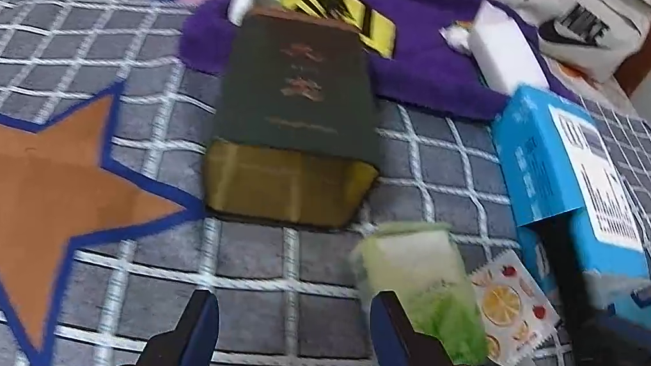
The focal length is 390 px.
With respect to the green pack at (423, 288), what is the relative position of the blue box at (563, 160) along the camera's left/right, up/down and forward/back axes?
Right by 4.6 inches; up by 2.7 inches; forward by 1.5 inches
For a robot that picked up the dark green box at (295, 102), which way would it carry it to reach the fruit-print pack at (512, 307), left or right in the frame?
Right
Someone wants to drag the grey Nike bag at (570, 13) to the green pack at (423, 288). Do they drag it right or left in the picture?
Left
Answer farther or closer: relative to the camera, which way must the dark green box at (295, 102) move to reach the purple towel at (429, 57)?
Farther
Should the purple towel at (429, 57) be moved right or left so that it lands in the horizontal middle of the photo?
Left
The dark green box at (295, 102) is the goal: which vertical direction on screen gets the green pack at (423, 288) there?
Up
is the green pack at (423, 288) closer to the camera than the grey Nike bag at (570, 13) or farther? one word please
Closer
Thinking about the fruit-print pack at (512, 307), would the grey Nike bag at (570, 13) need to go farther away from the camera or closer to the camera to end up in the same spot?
Closer
